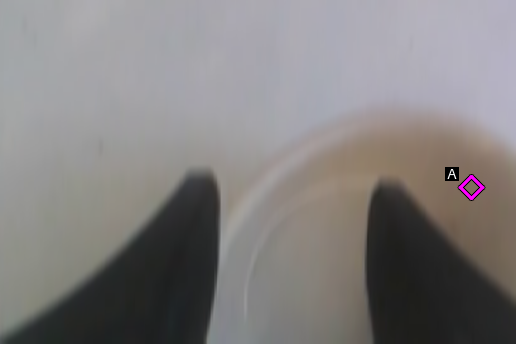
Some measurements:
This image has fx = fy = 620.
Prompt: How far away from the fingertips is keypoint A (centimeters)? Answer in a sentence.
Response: Right now, keypoint A is 11.4cm from the gripper tips.

